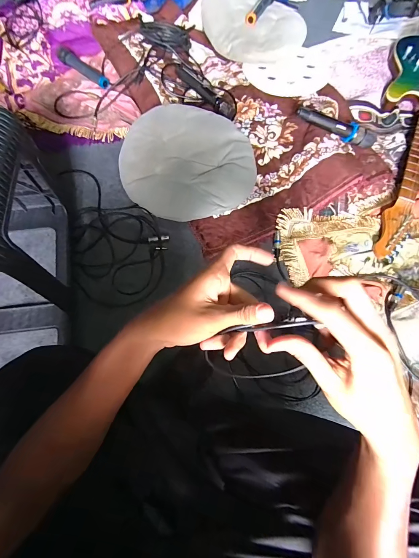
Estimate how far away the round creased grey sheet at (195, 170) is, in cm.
72.8
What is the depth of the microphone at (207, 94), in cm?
84.5
